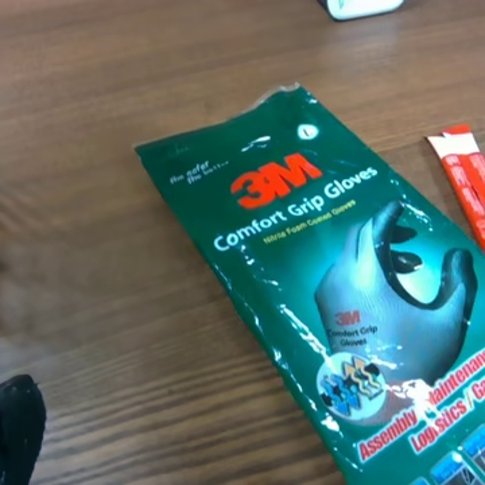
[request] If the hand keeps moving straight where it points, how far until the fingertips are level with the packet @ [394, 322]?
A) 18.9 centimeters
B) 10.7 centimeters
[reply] B
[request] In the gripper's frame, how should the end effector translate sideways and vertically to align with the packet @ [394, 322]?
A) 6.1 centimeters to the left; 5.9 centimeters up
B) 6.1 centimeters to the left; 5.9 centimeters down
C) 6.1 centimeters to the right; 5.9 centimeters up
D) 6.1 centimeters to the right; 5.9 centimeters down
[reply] D
